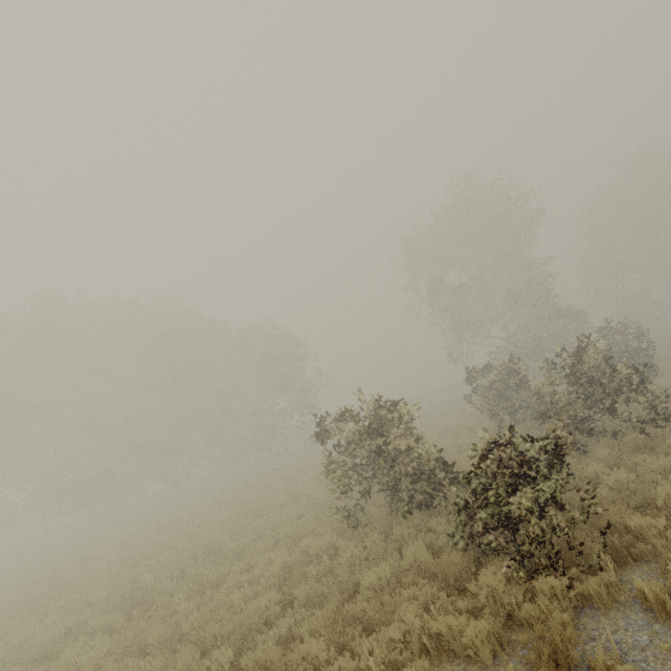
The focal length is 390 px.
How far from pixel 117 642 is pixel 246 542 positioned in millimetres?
4093

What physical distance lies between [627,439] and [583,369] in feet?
7.12

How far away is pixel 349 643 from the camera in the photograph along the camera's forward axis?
619cm

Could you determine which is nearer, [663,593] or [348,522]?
[663,593]

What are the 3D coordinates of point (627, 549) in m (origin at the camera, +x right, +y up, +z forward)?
(4.83, -3.58, 6.37)

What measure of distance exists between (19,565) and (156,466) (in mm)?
8293

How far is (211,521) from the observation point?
17087 mm

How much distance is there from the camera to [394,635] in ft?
18.7

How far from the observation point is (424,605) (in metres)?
6.59

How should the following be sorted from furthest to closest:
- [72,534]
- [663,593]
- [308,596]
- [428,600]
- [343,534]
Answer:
[72,534] > [343,534] > [308,596] > [428,600] > [663,593]

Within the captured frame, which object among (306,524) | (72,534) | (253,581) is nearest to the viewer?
(253,581)

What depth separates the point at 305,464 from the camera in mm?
24565

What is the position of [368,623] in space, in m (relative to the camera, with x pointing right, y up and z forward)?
(0.56, -5.00, 6.61)

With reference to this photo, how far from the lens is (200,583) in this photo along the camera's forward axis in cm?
964

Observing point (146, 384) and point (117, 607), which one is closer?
point (117, 607)

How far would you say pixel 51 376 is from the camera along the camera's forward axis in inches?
1178

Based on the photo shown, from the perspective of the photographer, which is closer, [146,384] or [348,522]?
[348,522]

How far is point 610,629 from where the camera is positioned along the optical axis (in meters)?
4.87

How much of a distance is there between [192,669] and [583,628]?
6.06m

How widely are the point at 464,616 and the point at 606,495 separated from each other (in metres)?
4.38
